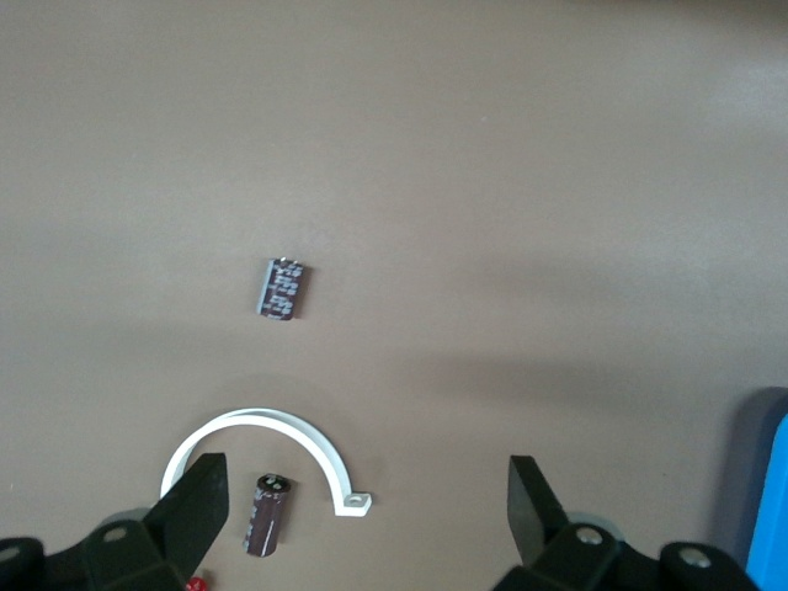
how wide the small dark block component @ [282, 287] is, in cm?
2.8
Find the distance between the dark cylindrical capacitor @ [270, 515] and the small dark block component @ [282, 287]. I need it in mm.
193
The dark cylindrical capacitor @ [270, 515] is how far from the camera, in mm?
401
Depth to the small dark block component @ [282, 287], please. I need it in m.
0.385
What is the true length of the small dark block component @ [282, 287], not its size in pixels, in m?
0.050
